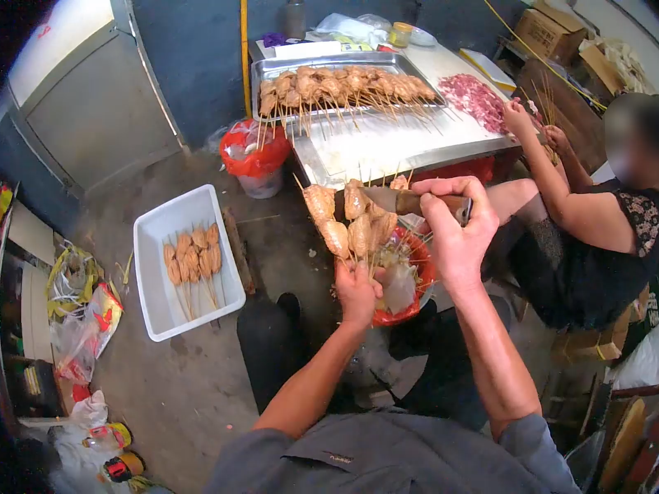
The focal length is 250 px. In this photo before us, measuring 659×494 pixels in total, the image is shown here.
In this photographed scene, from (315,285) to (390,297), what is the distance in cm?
31.3

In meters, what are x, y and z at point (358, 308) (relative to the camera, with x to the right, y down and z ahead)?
(0.046, 0.098, 0.391)

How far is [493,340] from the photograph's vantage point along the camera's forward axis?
222 millimetres

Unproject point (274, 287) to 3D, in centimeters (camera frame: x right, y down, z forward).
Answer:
(-19.1, 13.8, 85.7)

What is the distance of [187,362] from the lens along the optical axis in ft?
2.34

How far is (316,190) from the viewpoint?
1.412ft

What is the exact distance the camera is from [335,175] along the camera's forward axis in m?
0.45

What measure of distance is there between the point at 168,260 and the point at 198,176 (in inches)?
22.67

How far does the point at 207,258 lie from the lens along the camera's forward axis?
624 millimetres

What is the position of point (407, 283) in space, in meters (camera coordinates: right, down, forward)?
(0.209, 0.098, 0.649)

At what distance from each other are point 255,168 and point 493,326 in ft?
2.41

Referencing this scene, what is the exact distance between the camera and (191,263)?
1.986 ft

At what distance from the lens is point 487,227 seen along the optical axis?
7.99 inches

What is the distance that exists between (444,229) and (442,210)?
0.059 ft

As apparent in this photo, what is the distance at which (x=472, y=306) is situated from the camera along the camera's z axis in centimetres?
22.8

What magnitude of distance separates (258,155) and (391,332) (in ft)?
2.36

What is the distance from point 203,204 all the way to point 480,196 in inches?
26.79

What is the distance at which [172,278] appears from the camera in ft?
1.95
